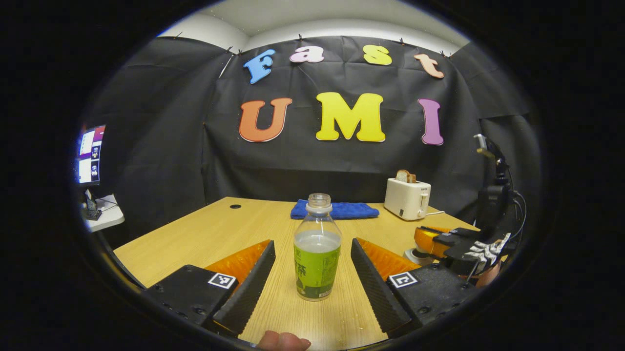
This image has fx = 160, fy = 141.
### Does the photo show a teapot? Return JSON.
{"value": false}

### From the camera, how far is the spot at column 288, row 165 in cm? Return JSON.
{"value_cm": 74.6}

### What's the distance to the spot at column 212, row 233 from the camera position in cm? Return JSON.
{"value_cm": 37.1}

